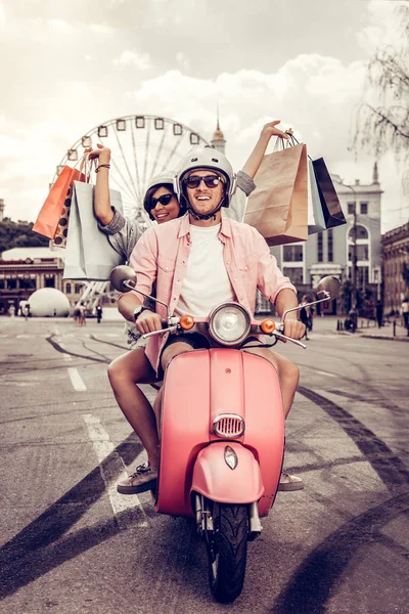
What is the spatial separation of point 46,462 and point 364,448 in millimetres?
2302

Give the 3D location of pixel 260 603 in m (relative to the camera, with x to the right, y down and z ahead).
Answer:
(0.20, 1.08, 2.77)

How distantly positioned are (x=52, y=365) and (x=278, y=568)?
10.2 meters

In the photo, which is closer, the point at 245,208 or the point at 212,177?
the point at 212,177

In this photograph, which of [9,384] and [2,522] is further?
[9,384]

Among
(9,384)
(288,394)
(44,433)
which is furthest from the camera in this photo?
(9,384)

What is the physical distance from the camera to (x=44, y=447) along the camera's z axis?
18.4 feet

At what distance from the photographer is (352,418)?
7.11 meters

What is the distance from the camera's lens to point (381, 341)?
24797 millimetres

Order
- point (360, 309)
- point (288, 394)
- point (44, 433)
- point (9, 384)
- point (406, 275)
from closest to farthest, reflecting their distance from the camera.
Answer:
1. point (288, 394)
2. point (44, 433)
3. point (9, 384)
4. point (406, 275)
5. point (360, 309)

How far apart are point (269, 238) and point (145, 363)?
1062mm

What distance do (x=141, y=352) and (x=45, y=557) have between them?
1021 mm

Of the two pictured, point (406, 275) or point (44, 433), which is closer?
point (44, 433)

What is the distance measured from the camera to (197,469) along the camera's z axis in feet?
9.46

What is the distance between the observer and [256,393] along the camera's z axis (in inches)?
119

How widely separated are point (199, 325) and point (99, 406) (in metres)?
4.81

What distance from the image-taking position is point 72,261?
14.2ft

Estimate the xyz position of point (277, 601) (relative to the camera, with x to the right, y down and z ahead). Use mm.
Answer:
(266, 1072, 2781)

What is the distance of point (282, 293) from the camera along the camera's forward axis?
354cm

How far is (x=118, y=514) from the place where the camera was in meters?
3.90

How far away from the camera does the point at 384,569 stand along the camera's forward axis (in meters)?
3.13

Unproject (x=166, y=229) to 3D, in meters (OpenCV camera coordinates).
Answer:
(-0.18, -0.37, 3.62)

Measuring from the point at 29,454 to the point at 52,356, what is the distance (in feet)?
33.3
